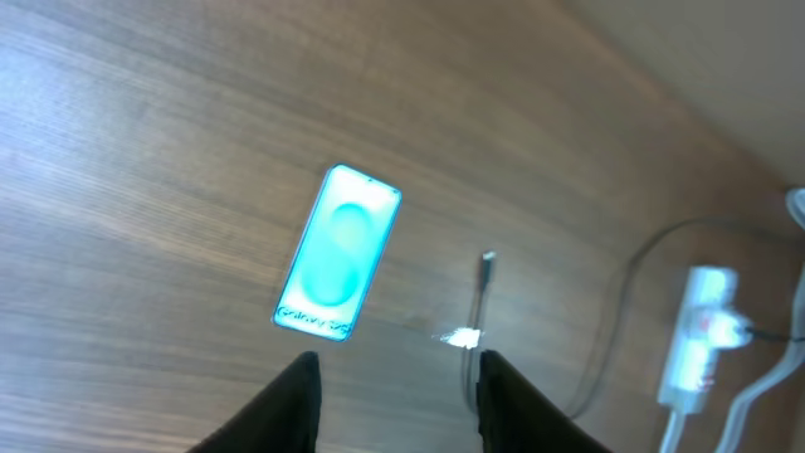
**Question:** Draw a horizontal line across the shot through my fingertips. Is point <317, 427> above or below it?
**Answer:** Below

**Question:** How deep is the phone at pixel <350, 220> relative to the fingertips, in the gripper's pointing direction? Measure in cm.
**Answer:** Around 25.4 cm

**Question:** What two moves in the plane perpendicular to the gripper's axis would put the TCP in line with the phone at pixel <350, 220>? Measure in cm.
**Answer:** 4.7 cm to the left; 8.0 cm down

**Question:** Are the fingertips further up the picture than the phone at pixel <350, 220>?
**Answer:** No

